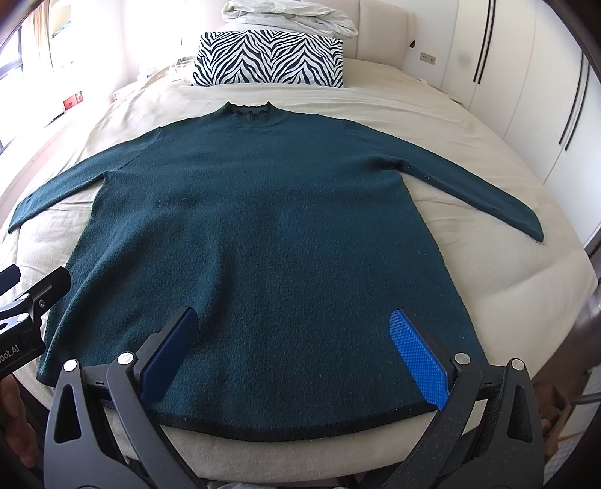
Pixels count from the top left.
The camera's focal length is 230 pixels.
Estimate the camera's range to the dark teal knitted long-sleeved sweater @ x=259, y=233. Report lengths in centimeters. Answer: around 26.0 centimetres
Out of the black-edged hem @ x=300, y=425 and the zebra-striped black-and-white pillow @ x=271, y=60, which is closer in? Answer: the black-edged hem
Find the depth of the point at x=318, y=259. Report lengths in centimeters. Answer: around 24.5 centimetres
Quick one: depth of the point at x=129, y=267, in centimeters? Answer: around 20.8 centimetres
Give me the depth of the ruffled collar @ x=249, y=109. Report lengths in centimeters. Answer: around 46.5 centimetres
